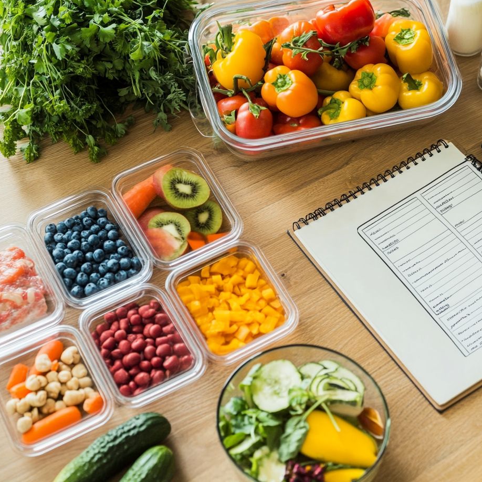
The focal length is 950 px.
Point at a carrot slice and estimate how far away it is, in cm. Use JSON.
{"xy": [51, 424], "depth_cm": 76.2}
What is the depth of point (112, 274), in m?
0.819
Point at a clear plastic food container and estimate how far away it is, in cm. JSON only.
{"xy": [263, 273], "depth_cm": 82.7}
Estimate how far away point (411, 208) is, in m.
0.852
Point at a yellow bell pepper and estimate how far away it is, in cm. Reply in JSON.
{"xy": [337, 442], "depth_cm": 69.1}
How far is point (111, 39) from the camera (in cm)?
83.4
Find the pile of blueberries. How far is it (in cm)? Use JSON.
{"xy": [90, 253], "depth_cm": 82.5}
